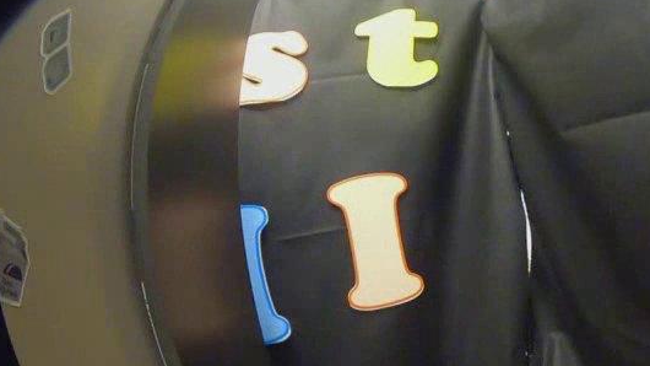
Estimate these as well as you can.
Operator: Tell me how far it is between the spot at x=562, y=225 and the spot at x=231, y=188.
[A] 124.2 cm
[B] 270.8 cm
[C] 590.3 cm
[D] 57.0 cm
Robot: D
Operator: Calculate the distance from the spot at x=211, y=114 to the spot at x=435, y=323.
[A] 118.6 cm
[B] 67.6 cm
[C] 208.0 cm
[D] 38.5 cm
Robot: B
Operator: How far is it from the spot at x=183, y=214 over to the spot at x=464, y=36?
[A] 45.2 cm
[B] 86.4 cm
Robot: B
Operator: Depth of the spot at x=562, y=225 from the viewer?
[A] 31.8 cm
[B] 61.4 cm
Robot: B
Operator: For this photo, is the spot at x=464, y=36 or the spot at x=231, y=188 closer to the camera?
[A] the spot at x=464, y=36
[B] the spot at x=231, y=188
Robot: B
